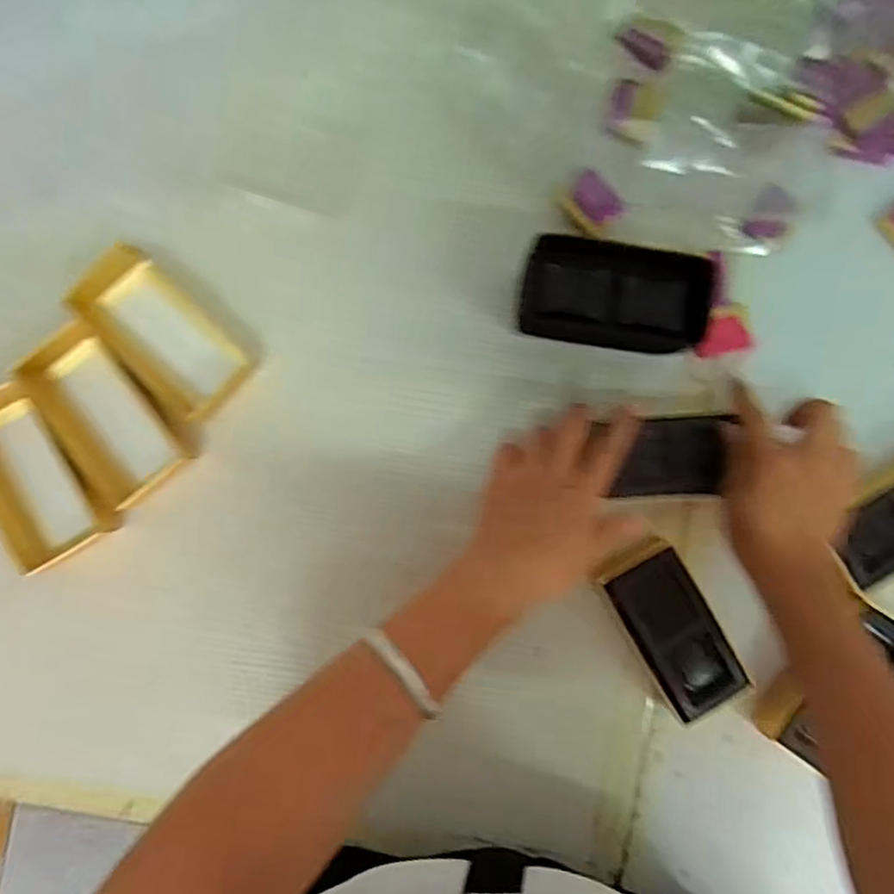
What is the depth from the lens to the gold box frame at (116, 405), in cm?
43.4
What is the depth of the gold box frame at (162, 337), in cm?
43.8
